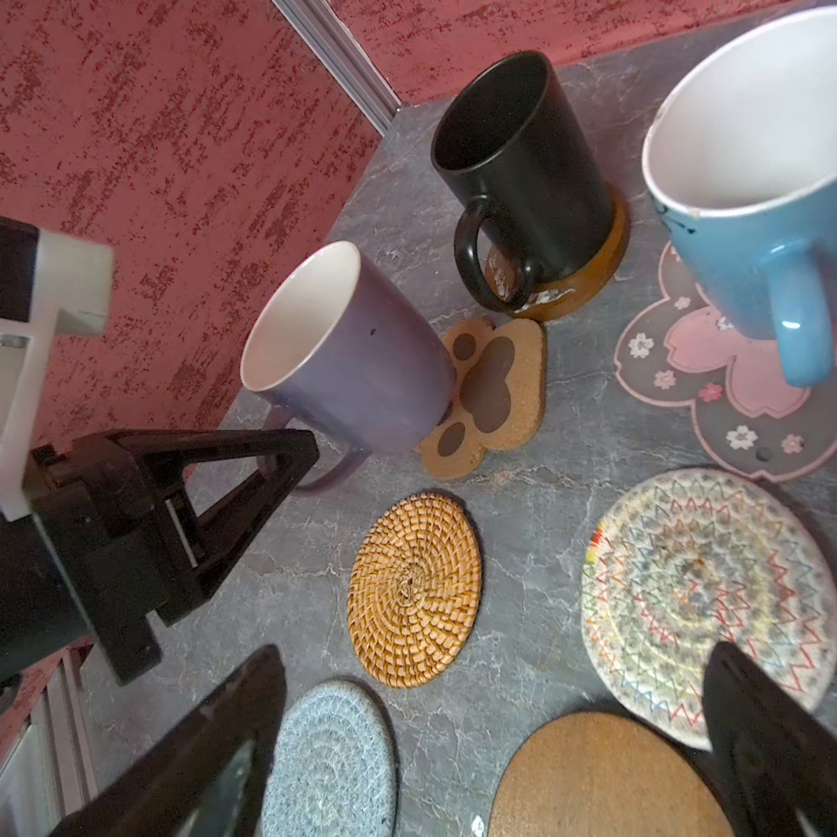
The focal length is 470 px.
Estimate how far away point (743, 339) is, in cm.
24.1
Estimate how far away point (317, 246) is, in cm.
63.4
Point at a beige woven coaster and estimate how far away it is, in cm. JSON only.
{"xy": [706, 593], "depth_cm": 20.2}
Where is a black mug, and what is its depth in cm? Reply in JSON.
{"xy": [522, 173], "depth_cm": 24.9}
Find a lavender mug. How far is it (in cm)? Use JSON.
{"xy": [344, 363], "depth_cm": 21.7}
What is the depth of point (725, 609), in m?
0.196
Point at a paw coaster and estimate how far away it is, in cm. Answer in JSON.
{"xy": [489, 395], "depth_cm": 31.7}
